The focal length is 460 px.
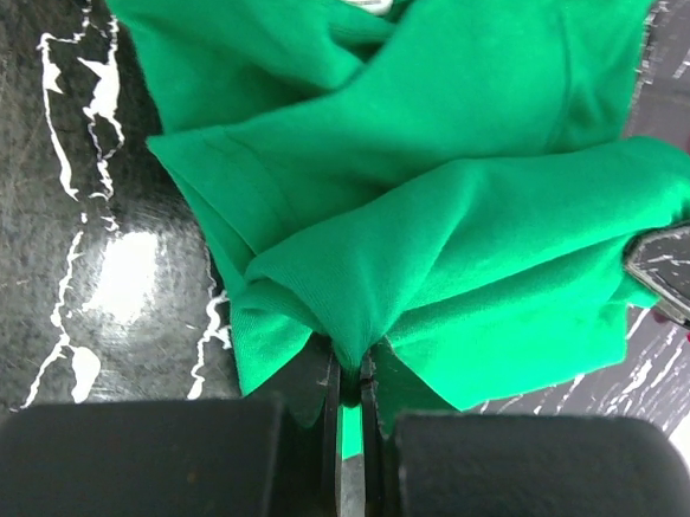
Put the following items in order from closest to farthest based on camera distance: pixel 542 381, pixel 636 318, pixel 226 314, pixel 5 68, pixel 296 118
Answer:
pixel 5 68, pixel 296 118, pixel 226 314, pixel 542 381, pixel 636 318

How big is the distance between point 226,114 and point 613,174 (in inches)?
5.35

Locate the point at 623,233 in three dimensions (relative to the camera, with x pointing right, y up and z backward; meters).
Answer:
(0.101, 0.009, -0.164)

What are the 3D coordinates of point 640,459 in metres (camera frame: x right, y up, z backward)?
(0.020, -0.014, -0.031)

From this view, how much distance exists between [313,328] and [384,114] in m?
0.081

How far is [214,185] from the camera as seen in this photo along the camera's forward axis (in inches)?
5.73

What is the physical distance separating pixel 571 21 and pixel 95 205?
193 millimetres

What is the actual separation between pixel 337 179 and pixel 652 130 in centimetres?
20.7

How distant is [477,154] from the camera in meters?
0.184

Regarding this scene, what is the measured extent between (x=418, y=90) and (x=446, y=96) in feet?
0.043

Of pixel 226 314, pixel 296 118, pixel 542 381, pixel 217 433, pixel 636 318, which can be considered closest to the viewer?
pixel 217 433

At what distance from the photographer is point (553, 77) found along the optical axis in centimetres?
19.1

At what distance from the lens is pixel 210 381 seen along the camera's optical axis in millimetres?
198

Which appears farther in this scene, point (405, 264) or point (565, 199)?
point (565, 199)

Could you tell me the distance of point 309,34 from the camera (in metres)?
0.137

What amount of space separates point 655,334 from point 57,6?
1.596 feet

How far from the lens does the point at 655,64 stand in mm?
231

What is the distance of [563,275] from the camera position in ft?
0.533

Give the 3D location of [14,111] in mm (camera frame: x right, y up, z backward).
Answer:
(-87, 39, -124)

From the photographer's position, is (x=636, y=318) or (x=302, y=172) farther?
(x=636, y=318)

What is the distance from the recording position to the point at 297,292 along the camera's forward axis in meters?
0.116

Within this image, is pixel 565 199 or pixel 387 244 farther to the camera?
pixel 565 199

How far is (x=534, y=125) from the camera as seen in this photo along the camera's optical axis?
19.4 cm
